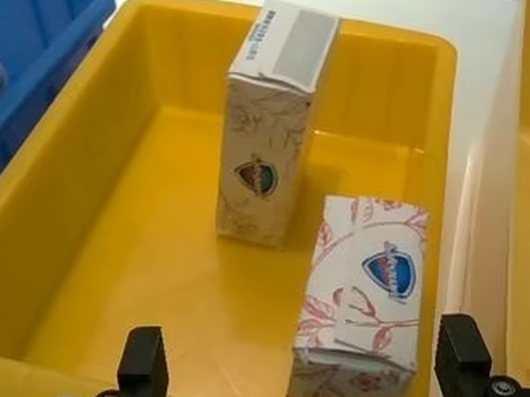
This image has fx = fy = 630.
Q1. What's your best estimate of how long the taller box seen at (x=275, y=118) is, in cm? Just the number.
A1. 10.8

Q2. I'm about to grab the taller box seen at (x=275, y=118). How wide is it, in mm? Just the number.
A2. 34

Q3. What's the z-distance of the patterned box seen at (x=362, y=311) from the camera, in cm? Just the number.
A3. 16.9

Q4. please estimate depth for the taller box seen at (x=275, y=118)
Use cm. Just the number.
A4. 24.6

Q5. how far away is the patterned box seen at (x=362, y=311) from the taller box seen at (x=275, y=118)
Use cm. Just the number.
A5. 10.7

